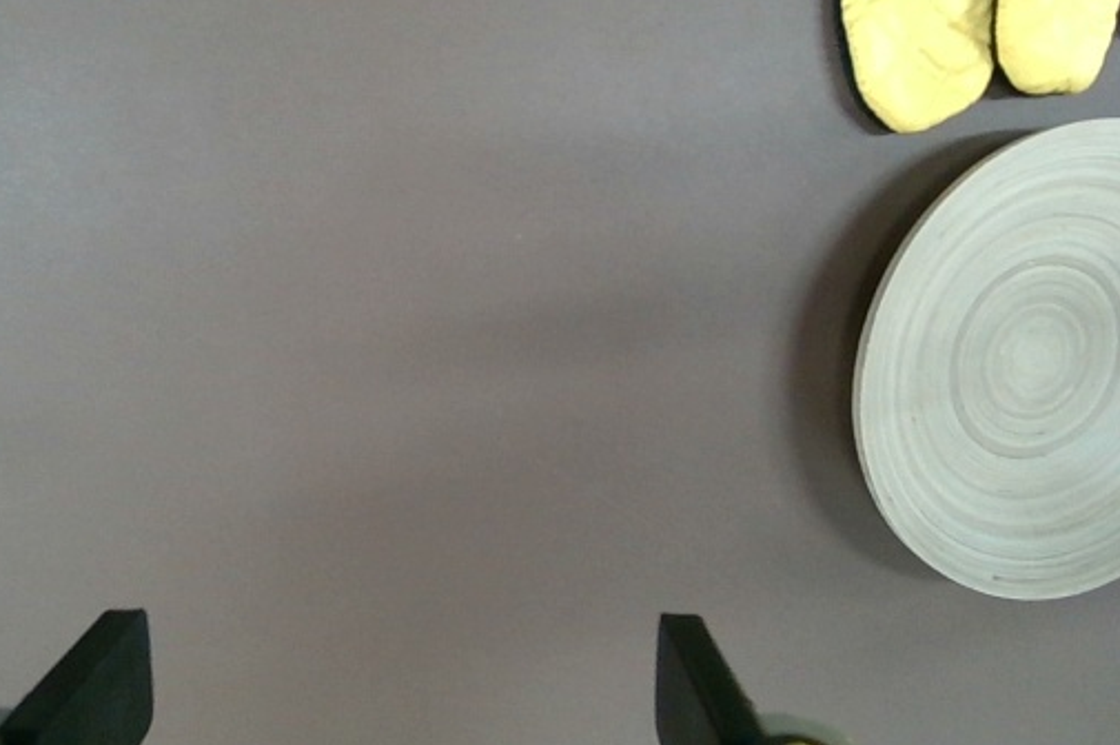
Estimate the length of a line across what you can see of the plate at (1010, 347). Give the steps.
True size ≈ 28.2 cm
Edge pixels: (1006, 147), (1006, 595)
Apparent size = 595 − 147 = 448 px
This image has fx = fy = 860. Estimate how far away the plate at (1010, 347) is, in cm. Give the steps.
Distance = focal length × true size ÷ apparent size = 860 × 28.2 ÷ 448 = 54.1 cm
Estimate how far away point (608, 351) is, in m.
0.506
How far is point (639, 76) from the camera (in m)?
0.476
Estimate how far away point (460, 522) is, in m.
0.509
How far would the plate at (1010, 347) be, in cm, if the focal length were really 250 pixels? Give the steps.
Distance = focal length × true size ÷ apparent size = 250 × 28.2 ÷ 448 = 15.7 cm
